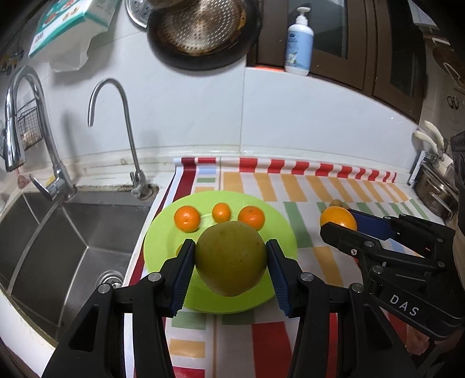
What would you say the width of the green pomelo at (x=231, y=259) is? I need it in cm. Close to 5cm.
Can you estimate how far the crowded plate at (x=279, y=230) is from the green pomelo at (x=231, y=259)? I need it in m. Somewhere around 0.19m.
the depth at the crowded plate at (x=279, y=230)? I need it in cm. I'd estimate 27cm.
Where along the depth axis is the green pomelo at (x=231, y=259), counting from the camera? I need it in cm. 10cm or so.
